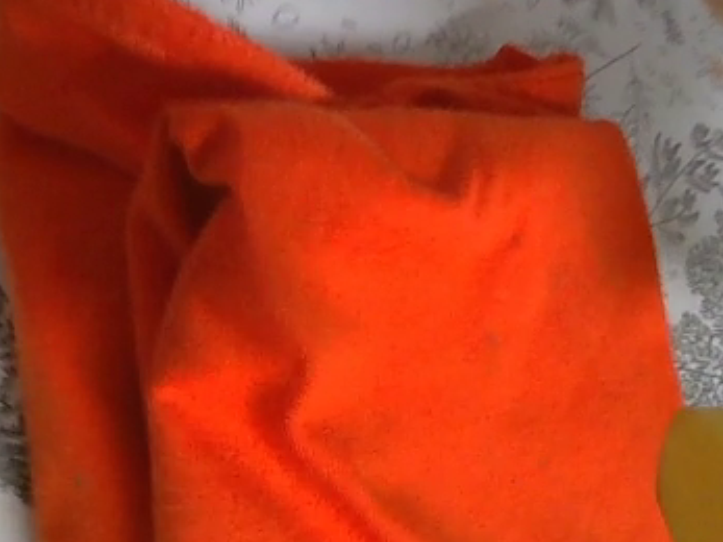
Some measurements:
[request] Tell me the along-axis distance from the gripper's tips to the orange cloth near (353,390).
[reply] 1.9 in
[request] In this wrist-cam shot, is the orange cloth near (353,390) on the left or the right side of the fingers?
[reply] right
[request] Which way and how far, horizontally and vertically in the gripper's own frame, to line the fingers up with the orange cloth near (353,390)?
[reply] 0.6 in right, 1.4 in down
